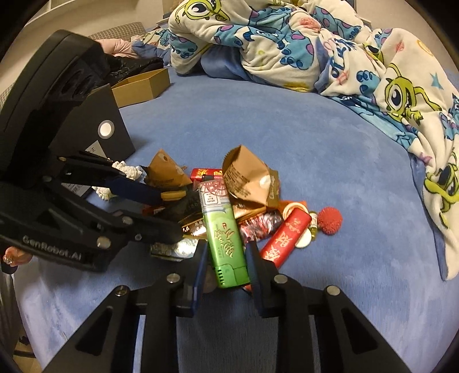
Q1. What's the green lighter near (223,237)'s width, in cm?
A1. 2.2

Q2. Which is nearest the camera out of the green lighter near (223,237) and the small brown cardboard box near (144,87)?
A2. green lighter

